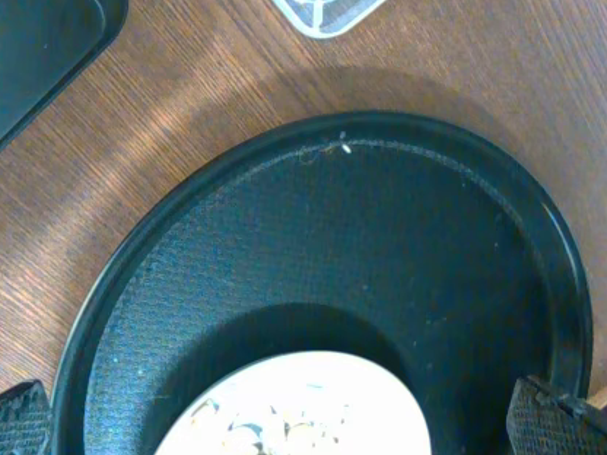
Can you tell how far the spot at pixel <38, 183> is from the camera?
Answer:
~22.7 cm
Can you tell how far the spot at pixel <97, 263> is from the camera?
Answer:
~24.2 cm
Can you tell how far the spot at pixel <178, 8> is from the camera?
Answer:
~23.9 cm
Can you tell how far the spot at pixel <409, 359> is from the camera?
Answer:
~31.9 cm
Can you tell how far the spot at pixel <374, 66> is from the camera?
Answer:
~28.3 cm
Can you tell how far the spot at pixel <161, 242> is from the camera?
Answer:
~25.0 cm
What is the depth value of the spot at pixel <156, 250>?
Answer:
~25.0 cm
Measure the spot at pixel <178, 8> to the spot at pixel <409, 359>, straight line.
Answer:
~25.4 cm
